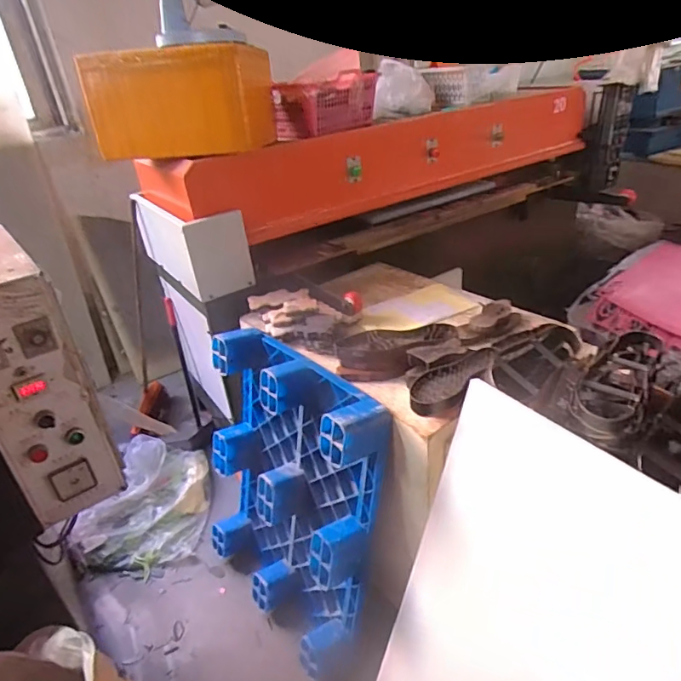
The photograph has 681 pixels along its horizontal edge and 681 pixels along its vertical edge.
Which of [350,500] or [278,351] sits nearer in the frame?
[350,500]

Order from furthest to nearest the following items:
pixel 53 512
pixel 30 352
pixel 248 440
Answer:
pixel 248 440
pixel 53 512
pixel 30 352

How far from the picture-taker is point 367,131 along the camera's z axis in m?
1.772

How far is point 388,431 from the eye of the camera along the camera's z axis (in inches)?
43.95

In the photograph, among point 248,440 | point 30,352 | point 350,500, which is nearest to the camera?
point 30,352

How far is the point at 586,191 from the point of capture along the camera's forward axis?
250.9 centimetres

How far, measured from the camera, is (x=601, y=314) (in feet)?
7.613

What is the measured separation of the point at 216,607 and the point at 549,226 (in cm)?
205.7

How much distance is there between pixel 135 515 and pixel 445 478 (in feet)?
4.295

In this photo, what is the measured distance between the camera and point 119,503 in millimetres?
1844

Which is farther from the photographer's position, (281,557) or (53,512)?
(281,557)

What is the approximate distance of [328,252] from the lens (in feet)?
5.976

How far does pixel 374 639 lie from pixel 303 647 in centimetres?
19.4

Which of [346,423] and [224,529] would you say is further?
[224,529]

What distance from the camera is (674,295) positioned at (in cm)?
225.5

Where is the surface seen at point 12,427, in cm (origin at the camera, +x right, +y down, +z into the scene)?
(-54.6, 14.5, 82.6)

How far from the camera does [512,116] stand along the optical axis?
215.1 centimetres

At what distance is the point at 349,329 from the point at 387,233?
2.027 ft

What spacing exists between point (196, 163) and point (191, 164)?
0.046ft

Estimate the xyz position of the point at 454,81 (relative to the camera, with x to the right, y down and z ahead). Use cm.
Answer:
(48.5, -109.8, 210.0)

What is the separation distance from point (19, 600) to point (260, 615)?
2.125ft

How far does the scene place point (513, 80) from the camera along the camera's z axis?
2104 mm

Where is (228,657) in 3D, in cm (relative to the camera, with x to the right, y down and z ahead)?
(-32.1, 90.9, 142.2)
